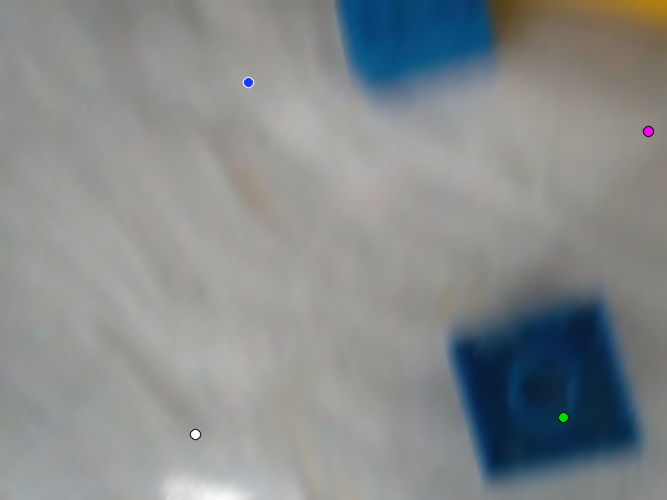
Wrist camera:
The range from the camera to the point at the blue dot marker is 0.181 metres.
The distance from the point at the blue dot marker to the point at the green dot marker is 0.114 metres.
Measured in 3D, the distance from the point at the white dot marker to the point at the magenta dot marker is 0.134 metres.
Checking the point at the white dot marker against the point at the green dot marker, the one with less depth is the point at the green dot marker.
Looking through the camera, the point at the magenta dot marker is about 0.151 metres away.
